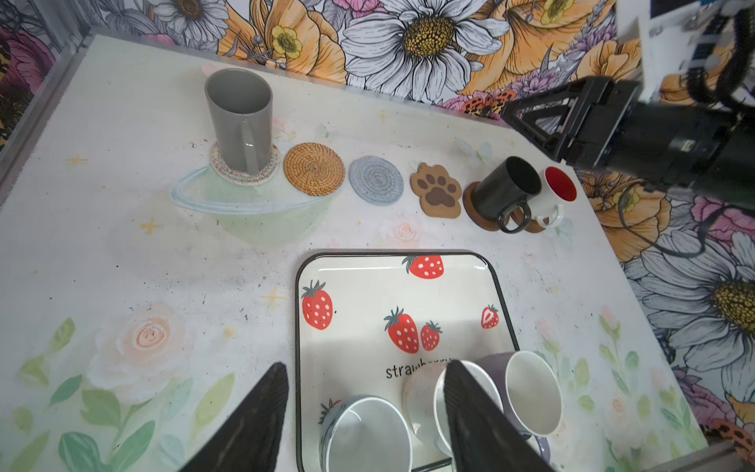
I need the approach-axis distance from the fingertips to the tray at pixel [350, 359]. Use a full sentence.
Answer:
The along-axis distance from the fingertips to the tray at pixel [350, 359] works out to 7 in.
How far is it, along the gripper's heading, from the fingertips to the patterned round coaster at pixel [376, 179]? Use a full sentence.
Answer:
Only counting the approach direction, the patterned round coaster at pixel [376, 179] is forward of the fingertip plane by 17 in.
Right or left: which way to slide the gripper toward the tray at pixel [350, 359]? Use a full sentence.
Answer:
In this image, the tray at pixel [350, 359] sits on the gripper's left.
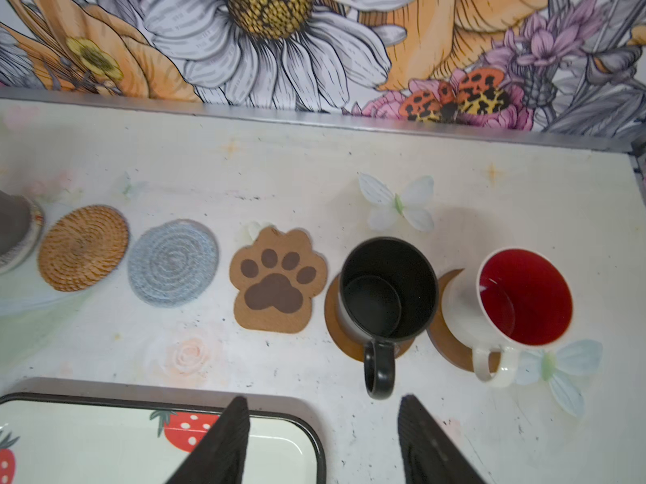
I need the approach-axis distance from the fingertips to the paw coaster at pixel [278, 274]. Use a full sentence.
Answer:
The along-axis distance from the fingertips to the paw coaster at pixel [278, 274] works out to 9 in.
How far is it, along the gripper's heading, from the fingertips to the black mug at pixel [389, 284]? Use a full sentence.
Answer:
Only counting the approach direction, the black mug at pixel [389, 284] is forward of the fingertip plane by 8 in.
Right or left: which way to slide the gripper toward the paw coaster at pixel [278, 274]? Use a full sentence.
Answer:
In this image, the paw coaster at pixel [278, 274] sits on the gripper's left.
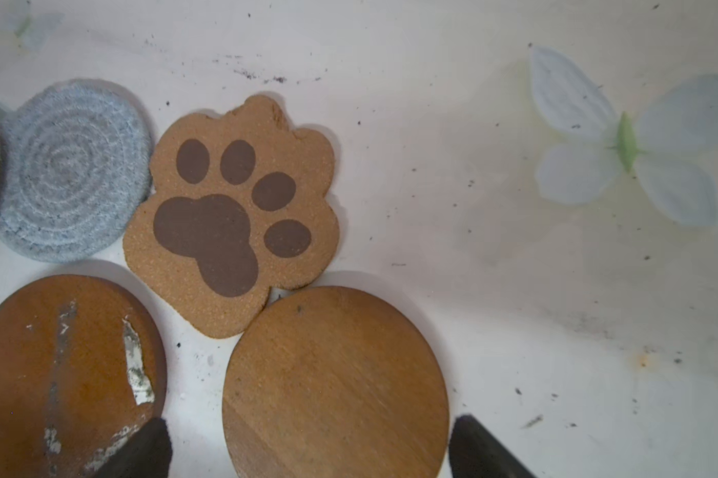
I need the approach-axis distance from the fingertips to the woven coaster at pixel [76, 137]. Use a full sentence.
Answer:
The along-axis distance from the fingertips to the woven coaster at pixel [76, 137] works out to 6 in.
How far is it, along the gripper's heading, from the fingertips to the plain brown disc at pixel [335, 416]? Use a full sentence.
Answer:
Only counting the approach direction, the plain brown disc at pixel [335, 416] is forward of the fingertip plane by 2 in.
Right or left: which way to slide the gripper toward the brown paw-shaped coaster at pixel [233, 231]? Use a full sentence.
Answer:
In this image, the brown paw-shaped coaster at pixel [233, 231] sits on the gripper's left.
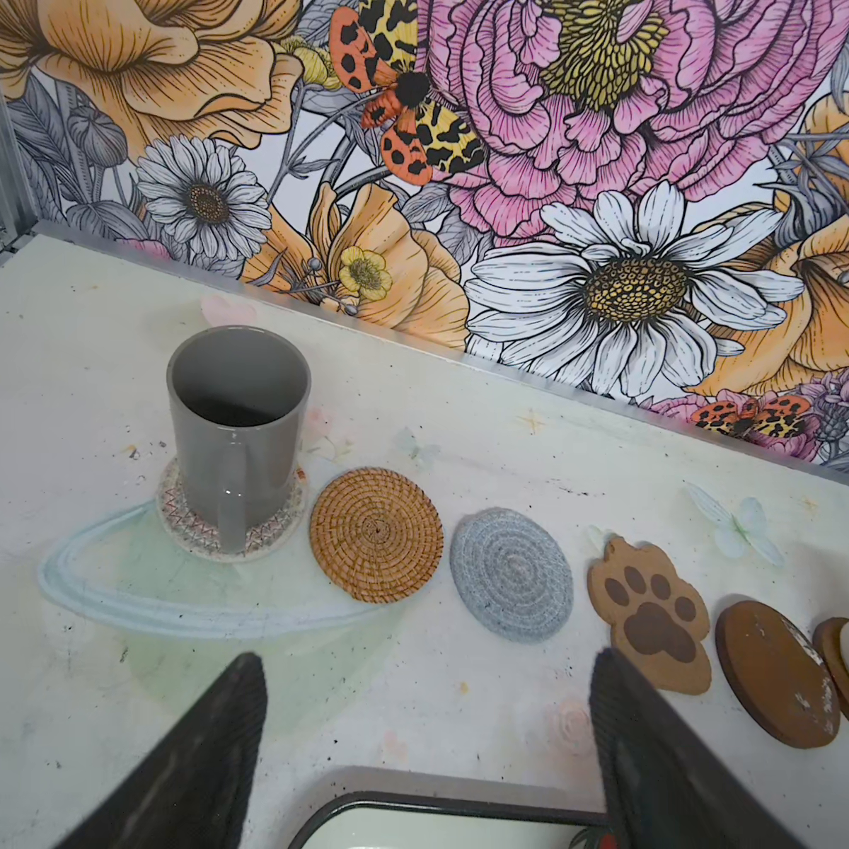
I need the approach-axis distance from the fingertips to the grey mug at pixel [238, 376]. Use a full sentence.
Answer:
The along-axis distance from the fingertips to the grey mug at pixel [238, 376] works out to 9 in.
Right or left: which way to slide the gripper toward the grey mug at pixel [238, 376]? Use a full sentence.
Answer:
In this image, the grey mug at pixel [238, 376] sits on the gripper's left.
